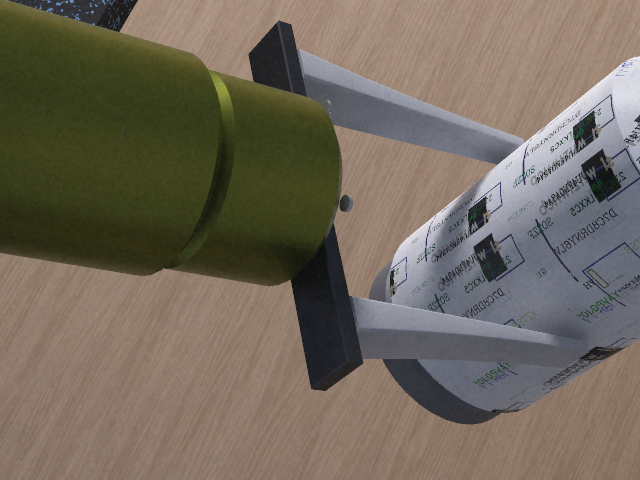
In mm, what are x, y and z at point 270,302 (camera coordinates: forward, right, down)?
(1541, -61, 77)

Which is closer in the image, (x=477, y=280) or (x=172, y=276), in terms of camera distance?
(x=477, y=280)

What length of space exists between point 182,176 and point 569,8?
1414mm

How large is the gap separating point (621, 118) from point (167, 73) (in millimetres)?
145

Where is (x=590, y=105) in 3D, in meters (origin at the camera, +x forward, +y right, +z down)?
(0.401, 0.086, -0.043)

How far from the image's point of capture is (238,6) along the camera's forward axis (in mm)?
1705

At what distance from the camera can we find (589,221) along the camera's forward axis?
1.291ft

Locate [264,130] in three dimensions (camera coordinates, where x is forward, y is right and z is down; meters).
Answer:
(0.344, -0.015, -0.030)

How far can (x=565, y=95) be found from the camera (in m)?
1.611

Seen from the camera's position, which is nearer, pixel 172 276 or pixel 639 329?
pixel 639 329

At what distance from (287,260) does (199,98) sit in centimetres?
5.6

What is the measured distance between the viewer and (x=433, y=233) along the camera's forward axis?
0.453 metres

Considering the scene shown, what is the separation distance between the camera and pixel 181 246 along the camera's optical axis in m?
0.335

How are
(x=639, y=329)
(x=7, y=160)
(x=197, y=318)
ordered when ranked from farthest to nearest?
(x=197, y=318)
(x=639, y=329)
(x=7, y=160)

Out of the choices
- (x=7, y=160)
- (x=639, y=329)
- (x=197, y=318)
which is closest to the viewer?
(x=7, y=160)

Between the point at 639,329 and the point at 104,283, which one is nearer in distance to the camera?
the point at 639,329

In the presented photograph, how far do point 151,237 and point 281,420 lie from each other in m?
1.175

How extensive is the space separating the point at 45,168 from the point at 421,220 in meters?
1.275

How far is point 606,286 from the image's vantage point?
0.401m

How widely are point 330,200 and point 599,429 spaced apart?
116.1 centimetres

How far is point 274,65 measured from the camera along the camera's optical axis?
40.2cm

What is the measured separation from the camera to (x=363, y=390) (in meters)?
1.489

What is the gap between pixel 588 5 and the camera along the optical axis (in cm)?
165.8
